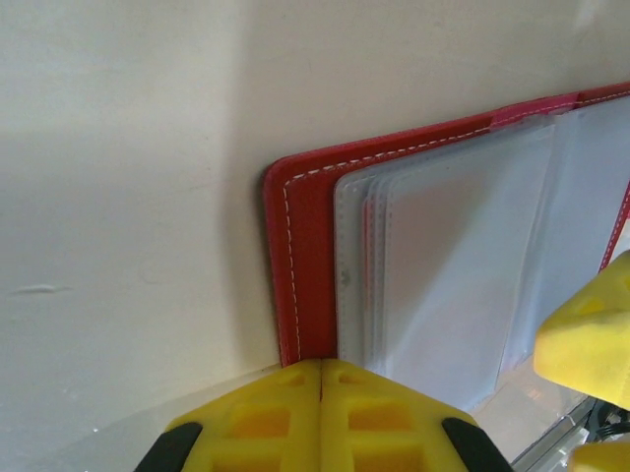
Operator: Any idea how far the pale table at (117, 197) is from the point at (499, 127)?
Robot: It's about 3.4 inches.
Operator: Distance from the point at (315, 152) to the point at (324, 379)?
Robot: Close to 1.8 inches.
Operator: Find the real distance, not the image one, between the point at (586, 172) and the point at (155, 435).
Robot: Approximately 5.7 inches.
